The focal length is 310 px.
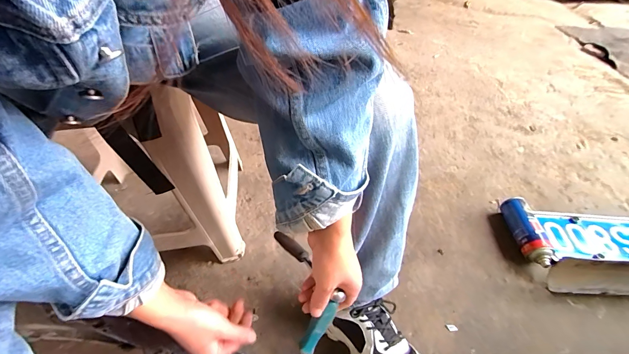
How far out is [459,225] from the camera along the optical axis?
32.77 inches

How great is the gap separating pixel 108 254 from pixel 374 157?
0.975ft

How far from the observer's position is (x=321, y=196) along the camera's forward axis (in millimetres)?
296

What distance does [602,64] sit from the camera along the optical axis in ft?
5.297

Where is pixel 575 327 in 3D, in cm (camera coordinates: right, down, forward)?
(55.4, 31.8, 64.9)

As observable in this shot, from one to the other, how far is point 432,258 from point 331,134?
1.863 ft

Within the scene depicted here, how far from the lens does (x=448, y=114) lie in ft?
3.930

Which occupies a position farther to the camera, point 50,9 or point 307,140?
point 307,140

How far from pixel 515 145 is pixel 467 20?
1267mm

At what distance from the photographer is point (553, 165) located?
101.9 cm

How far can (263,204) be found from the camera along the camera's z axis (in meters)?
0.865

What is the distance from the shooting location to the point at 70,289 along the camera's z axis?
26.4 centimetres

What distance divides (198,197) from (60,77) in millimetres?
445

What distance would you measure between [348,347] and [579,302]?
0.533 m

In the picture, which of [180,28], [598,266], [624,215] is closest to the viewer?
[180,28]

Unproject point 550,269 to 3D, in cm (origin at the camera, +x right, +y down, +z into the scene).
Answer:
(52.9, 20.7, 68.8)

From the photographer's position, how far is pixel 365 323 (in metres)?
0.540

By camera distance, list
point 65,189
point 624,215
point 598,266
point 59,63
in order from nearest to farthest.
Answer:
1. point 59,63
2. point 65,189
3. point 598,266
4. point 624,215

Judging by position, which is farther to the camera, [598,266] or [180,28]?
[598,266]

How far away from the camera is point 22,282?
24.3 cm

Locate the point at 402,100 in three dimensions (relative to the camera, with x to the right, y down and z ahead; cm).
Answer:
(10.3, -9.0, 36.1)

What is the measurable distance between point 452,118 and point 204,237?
38.98 inches
